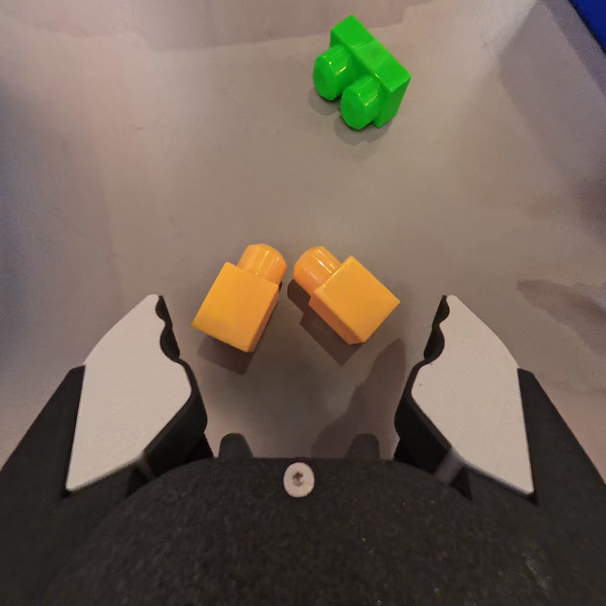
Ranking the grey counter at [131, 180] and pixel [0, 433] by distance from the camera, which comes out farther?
The grey counter at [131, 180] is further.
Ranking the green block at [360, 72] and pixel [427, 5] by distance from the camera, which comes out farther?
Pixel [427, 5] is further.
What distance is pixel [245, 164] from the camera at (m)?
It's about 0.182 meters away.
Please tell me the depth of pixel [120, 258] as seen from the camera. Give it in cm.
I'd estimate 16.1 centimeters.
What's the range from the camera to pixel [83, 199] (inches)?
6.5 inches from the camera.
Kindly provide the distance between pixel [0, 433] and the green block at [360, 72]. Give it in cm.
Looks like 31.0 centimeters.
